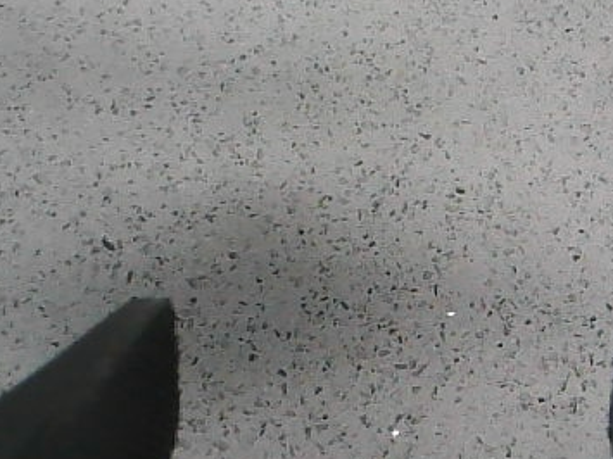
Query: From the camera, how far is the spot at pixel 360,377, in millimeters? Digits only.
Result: 269
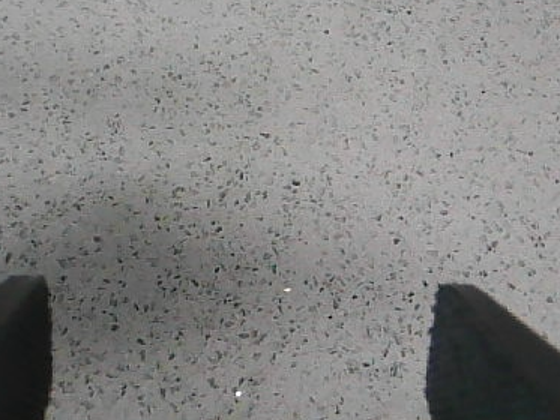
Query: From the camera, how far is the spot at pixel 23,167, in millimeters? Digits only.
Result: 282
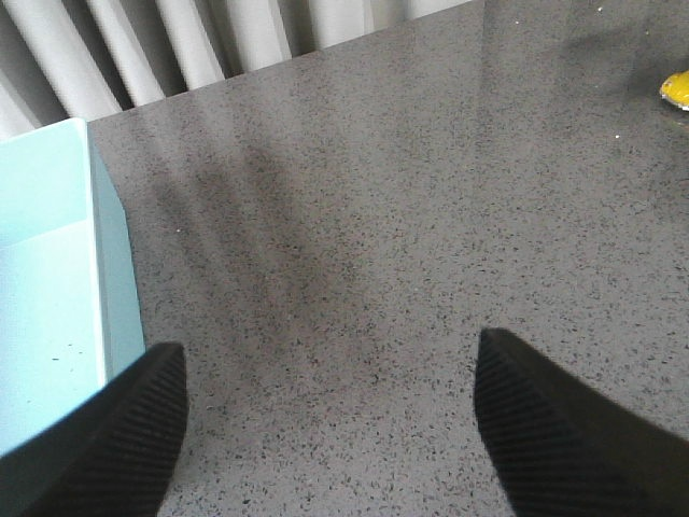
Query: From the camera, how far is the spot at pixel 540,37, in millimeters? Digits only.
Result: 641
